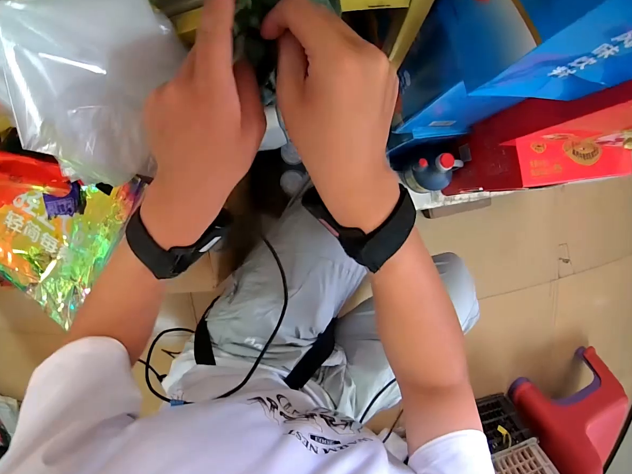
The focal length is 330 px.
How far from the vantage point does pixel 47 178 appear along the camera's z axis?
12.74 inches

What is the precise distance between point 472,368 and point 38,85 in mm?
1112

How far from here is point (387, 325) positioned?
0.275m

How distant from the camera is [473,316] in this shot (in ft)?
1.832

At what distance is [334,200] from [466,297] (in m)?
0.421

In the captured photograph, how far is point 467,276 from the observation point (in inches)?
21.29

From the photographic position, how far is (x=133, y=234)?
0.777 ft

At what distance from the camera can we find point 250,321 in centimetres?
46.4

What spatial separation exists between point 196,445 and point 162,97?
0.250m

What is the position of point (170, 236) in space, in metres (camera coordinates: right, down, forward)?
(-0.110, 0.000, 0.232)

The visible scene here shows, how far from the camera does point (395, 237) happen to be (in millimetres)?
234

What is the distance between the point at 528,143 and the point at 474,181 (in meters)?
0.181

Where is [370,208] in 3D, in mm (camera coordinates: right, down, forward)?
(37, -19, 223)

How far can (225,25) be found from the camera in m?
0.146

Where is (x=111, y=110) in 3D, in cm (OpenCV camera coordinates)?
(-14.8, -9.8, 19.9)

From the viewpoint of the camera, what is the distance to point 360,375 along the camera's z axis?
49.7 centimetres
